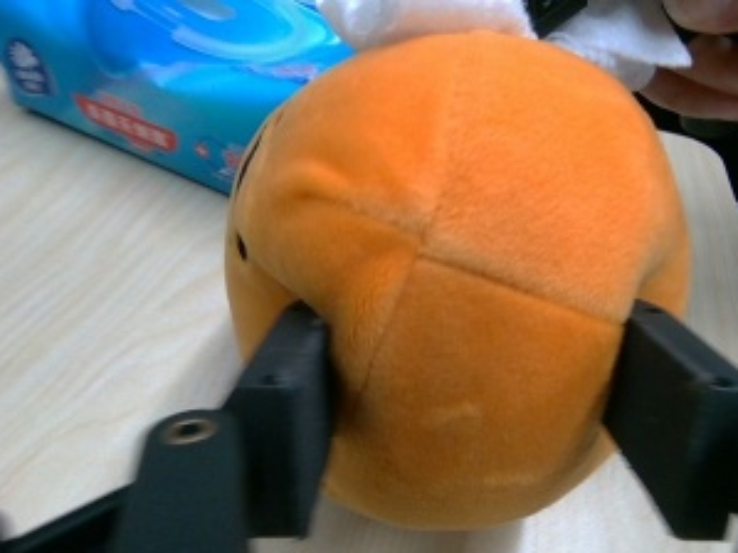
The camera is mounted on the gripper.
**Question:** Ignore everything else; how wide is the ball, in centimeters?
**Answer:** About 6.6 cm

